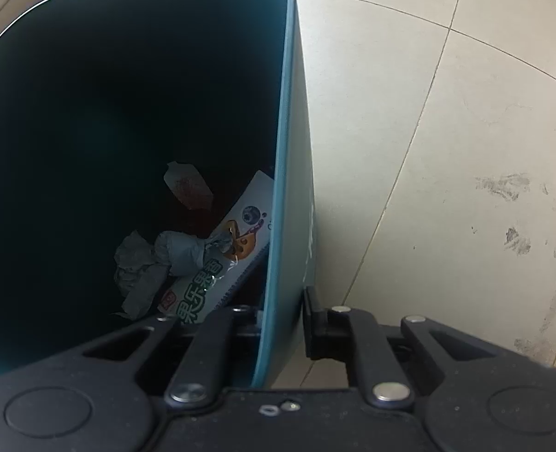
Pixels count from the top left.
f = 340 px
what is distance of the point at (210, 17) to the camera
No need to be exact. 16 centimeters
Compute the depth difference, the point at (85, 224) minus the point at (70, 53). No need to be exact. 8 centimeters
Can you tell me whether the point at (85, 36) or the point at (337, 51) is closer to the camera? The point at (85, 36)
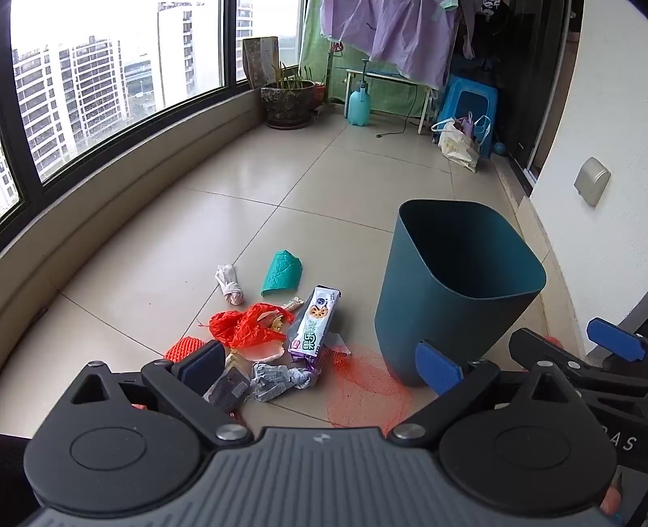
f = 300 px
what is distance of the point at (438, 29) to the camera
No need to be exact. 117 centimeters
Compute the depth difference, the point at (214, 50) minus the point at (88, 197). No need to be exact. 44 centimeters
Can you tell me whether the point at (62, 298) or the point at (414, 20) is closer to the camera? The point at (62, 298)
